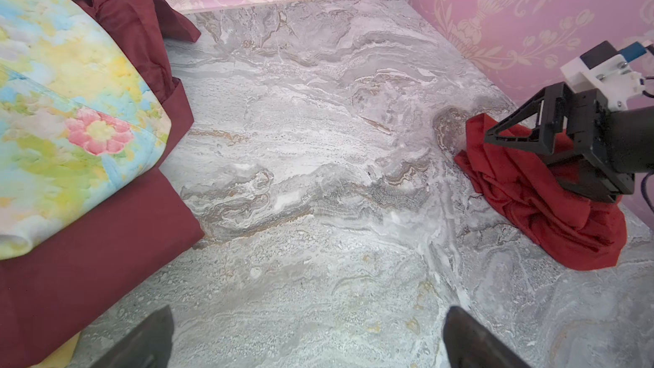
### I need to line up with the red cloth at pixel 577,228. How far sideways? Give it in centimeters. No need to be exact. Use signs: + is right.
32

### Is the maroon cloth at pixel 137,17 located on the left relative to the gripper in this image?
yep

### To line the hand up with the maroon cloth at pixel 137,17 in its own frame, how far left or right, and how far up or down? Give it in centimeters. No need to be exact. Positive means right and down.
(-17, -8)

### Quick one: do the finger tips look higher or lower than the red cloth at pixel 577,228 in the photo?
lower

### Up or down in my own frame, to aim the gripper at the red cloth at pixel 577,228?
down

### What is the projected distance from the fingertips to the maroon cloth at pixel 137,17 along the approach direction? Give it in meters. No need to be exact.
0.27

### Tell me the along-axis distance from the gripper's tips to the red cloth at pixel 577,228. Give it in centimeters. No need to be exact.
20

